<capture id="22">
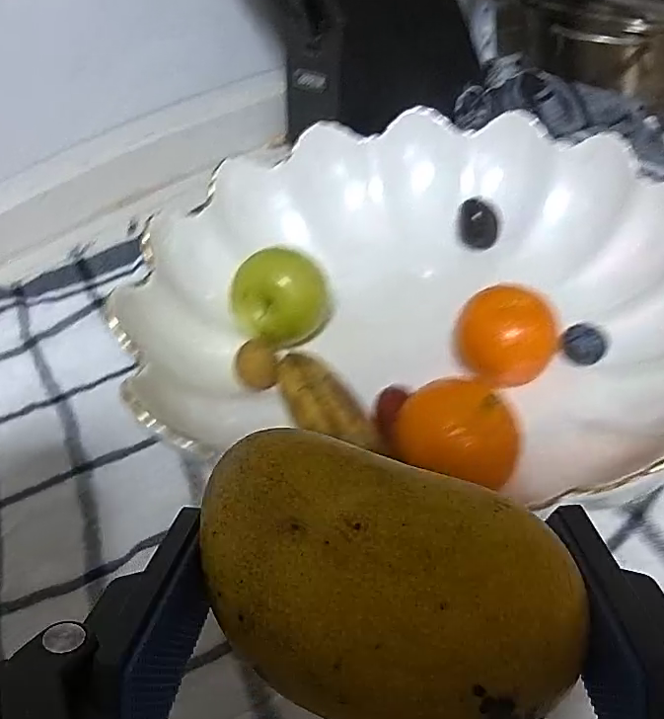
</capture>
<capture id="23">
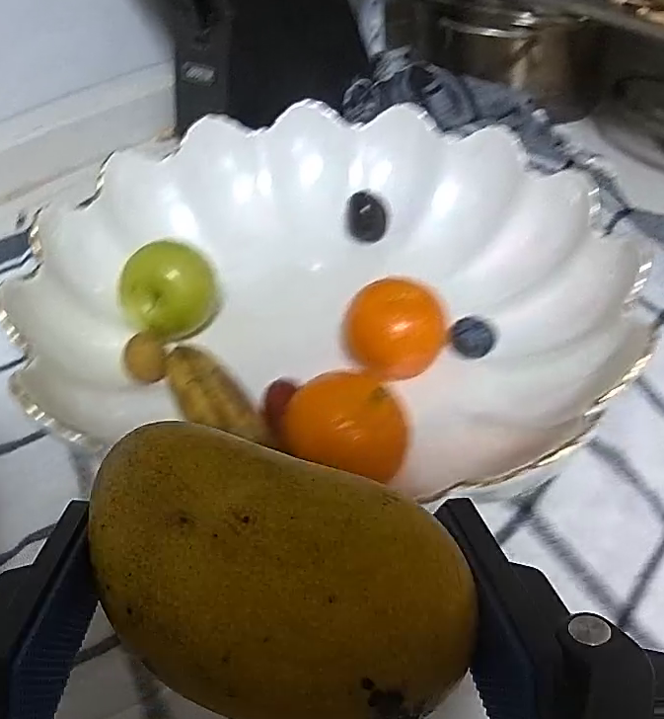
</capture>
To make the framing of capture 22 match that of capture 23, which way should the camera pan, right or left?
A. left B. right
B
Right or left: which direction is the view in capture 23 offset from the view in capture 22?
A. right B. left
A
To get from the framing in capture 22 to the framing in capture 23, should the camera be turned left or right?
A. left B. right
B
